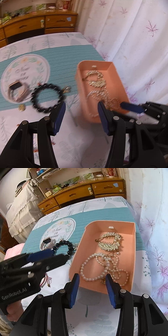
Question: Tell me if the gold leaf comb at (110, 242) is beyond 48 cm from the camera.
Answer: no

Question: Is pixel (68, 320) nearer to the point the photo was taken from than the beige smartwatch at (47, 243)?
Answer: yes

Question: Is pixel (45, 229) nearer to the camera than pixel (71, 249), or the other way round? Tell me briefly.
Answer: Pixel (71, 249), by the look of it.

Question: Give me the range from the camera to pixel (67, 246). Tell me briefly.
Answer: Roughly 27.1 cm.

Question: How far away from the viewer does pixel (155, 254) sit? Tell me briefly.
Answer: Around 24.9 cm.

